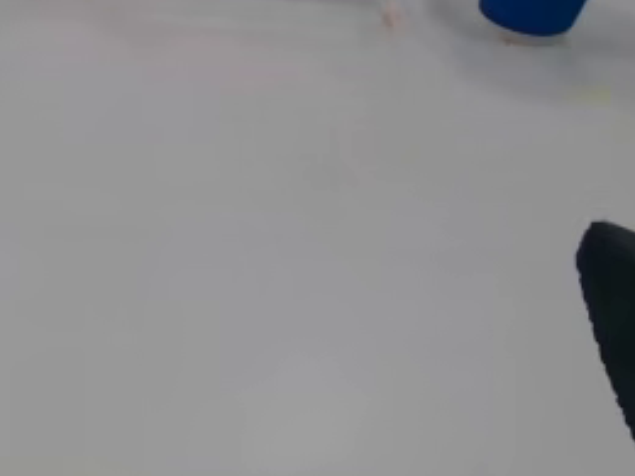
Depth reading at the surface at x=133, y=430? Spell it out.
ten inches
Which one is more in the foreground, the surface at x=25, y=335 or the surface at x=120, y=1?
the surface at x=25, y=335
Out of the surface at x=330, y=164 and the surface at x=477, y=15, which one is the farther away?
the surface at x=477, y=15
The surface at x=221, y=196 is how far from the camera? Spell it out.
fourteen inches
